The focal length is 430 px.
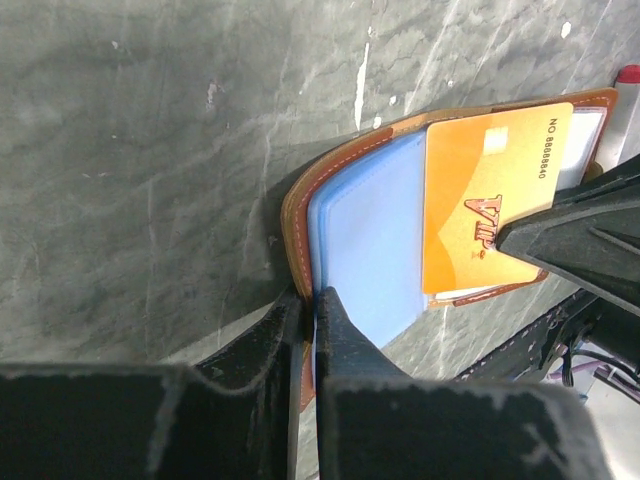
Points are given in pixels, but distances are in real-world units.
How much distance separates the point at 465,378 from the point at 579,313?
17.4 centimetres

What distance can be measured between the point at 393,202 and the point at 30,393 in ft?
0.430

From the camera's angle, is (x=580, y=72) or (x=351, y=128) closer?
(x=351, y=128)

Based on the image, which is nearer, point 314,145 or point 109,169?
point 109,169

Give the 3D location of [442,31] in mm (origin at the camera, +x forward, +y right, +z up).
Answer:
(141, 41, 69)

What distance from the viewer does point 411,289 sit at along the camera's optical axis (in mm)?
188

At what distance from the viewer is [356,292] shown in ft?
0.522

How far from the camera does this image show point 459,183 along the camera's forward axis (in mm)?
163

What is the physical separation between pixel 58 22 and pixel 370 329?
142 mm

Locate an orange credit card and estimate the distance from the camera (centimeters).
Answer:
[483, 200], 16.9 centimeters

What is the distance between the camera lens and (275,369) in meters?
0.079

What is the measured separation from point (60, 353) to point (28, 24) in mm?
78

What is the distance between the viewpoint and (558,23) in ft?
0.590

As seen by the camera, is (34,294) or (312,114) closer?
(34,294)

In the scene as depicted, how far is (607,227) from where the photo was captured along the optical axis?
0.173 meters

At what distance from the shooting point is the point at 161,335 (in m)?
0.130

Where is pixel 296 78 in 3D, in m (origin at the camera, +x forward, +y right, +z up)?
(0.117, -0.006, 0.044)

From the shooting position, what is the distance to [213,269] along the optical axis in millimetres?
130
